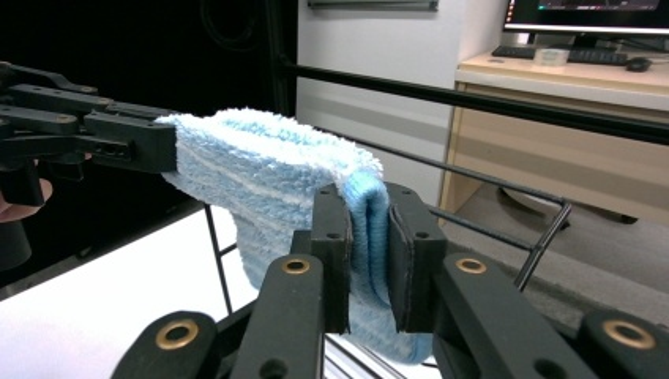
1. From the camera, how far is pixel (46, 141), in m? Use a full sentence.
In this image, the depth of pixel (46, 141) is roughly 0.147 m.
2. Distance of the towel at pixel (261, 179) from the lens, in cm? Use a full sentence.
The range from the camera to the towel at pixel (261, 179) is 13.0 cm.
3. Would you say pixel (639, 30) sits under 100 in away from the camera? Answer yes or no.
yes
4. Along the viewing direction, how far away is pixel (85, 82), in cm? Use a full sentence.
Pixel (85, 82) sits 111.3 cm from the camera.
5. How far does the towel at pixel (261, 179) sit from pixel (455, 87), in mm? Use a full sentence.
The distance of pixel (455, 87) from the towel at pixel (261, 179) is about 1321 mm.
